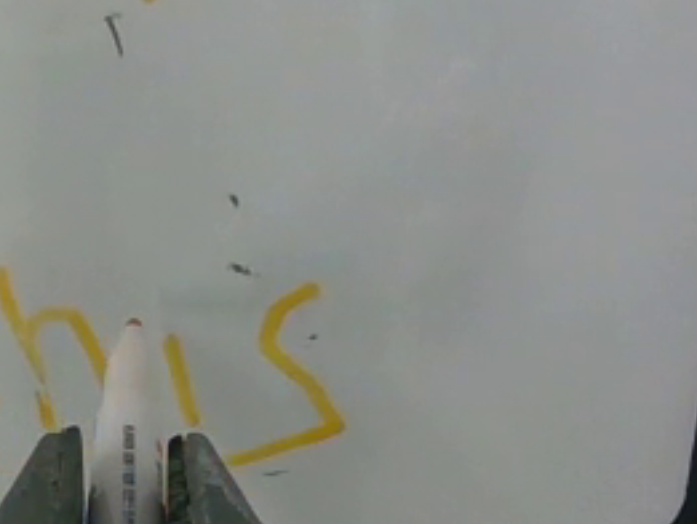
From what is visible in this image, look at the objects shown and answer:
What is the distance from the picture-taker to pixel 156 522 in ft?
0.39

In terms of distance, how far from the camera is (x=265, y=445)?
242 mm

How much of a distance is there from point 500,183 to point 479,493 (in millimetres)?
72

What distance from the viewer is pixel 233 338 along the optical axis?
0.754 feet

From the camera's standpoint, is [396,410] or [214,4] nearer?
[214,4]

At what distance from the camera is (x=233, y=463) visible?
0.24m

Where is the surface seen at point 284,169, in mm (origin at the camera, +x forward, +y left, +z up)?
(216, 13, 17)

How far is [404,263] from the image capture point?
0.750 feet

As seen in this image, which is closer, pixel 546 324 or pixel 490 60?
pixel 490 60

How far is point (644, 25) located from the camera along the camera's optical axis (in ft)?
0.71

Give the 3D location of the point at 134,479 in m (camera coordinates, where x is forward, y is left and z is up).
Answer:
(0.123, 0.023, -0.024)

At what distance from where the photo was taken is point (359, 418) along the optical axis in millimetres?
242

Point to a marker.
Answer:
(126, 370)

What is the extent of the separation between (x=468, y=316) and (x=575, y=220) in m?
0.03

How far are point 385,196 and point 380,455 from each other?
5.9cm

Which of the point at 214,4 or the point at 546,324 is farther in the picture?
the point at 546,324

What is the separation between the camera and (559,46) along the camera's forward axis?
21.4 cm

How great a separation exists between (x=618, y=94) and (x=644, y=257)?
1.35 inches
